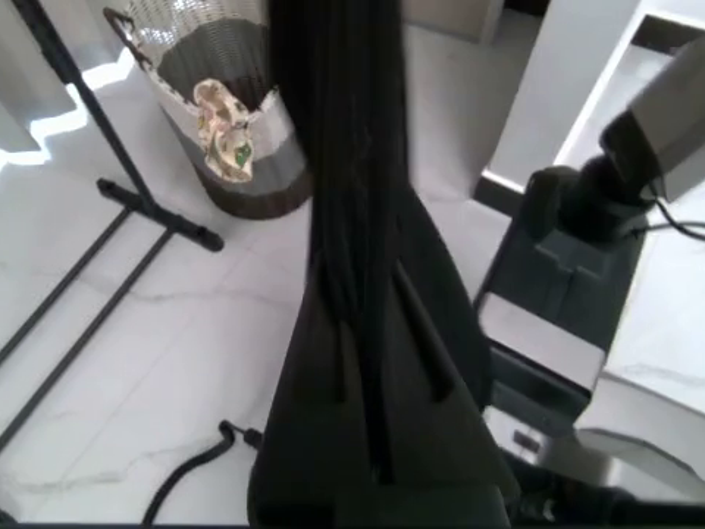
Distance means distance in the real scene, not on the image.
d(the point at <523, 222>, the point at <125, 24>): 79.7 centimeters
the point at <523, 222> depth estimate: 60.2 centimeters
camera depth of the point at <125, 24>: 86.3 centimeters
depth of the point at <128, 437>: 94.7 centimeters
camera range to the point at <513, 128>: 103.0 centimeters
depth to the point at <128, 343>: 104.5 centimeters
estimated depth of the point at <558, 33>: 84.0 centimeters
